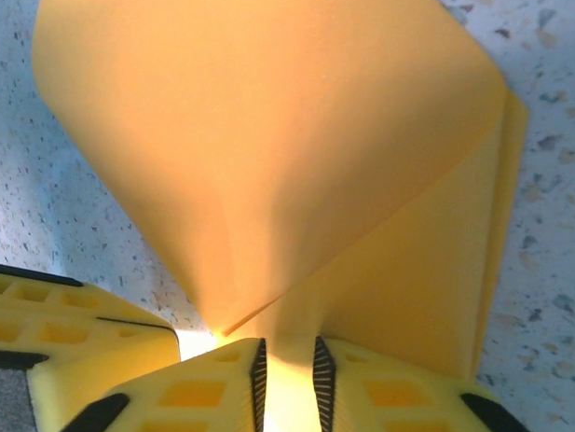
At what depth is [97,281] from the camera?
0.471 feet

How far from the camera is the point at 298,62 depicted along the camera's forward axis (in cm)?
7.8

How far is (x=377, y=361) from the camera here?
7.5 cm

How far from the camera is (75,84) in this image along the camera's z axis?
4.76 inches

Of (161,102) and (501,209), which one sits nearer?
(501,209)

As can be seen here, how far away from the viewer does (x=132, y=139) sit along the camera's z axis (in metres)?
0.112

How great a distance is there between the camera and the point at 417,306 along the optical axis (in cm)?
7.5

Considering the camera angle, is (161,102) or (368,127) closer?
(368,127)

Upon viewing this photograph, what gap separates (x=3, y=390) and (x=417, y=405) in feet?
0.248

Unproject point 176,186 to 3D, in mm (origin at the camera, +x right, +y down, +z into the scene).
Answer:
(-32, -9, 106)

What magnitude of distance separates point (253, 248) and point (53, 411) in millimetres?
54

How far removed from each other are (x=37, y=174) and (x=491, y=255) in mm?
164

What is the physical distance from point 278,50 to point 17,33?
0.374 feet

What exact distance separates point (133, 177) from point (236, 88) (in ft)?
0.164

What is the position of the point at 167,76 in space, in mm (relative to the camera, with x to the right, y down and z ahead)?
(-32, -37, 98)

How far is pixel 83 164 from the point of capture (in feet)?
0.426

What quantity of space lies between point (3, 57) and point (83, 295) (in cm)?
10.5

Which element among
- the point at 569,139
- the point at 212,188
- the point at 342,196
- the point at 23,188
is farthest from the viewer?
the point at 23,188

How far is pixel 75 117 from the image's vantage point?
125mm

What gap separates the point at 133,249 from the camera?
0.411 ft

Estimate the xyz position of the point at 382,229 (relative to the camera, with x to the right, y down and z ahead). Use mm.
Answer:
(20, 3, 76)

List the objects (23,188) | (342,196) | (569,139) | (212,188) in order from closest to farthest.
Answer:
(569,139)
(342,196)
(212,188)
(23,188)

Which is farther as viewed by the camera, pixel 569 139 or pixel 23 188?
pixel 23 188
